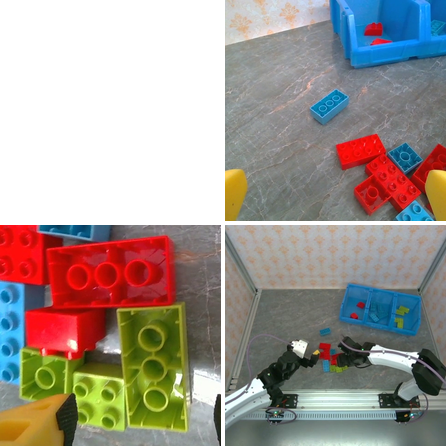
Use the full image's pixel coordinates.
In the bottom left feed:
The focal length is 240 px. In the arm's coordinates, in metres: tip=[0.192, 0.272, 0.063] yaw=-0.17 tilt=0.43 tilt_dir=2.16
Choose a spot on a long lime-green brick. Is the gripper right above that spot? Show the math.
Long lime-green brick: pixel (153, 366)
Where the gripper would land: (162, 377)
Offset right in the picture ≈ -0.007 m
Offset up in the picture ≈ 0.004 m
Picture right, in the arm's axes = (cos(yaw), sin(yaw)) = (cos(-0.17), sin(-0.17)) = (0.986, -0.169)
Picture up, in the arm's axes = (-sin(yaw), cos(yaw)) = (0.169, 0.986)
Move = offset right × picture right + offset up × picture up = -0.007 × (0.986, -0.169) + 0.004 × (0.169, 0.986) = (-0.006, 0.005) m
New position = tip + move = (0.192, 0.272) + (-0.006, 0.005) = (0.186, 0.277) m
Distance to move = √((-0.006)² + 0.005²) = 0.008 m
Lined up (within 0.02 m)? 0.008 < 0.02, so yes
